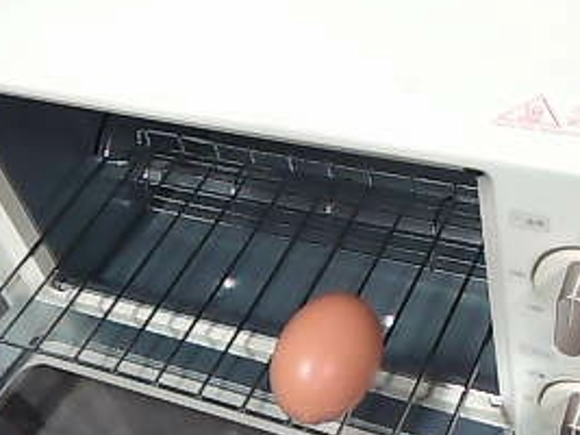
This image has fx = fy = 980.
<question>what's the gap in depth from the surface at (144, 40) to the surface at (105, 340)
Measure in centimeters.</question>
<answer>12.9 cm</answer>
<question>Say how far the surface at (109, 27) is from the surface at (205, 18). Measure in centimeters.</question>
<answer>4.2 cm</answer>
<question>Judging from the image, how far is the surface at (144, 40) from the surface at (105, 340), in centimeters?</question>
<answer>19.3 cm</answer>
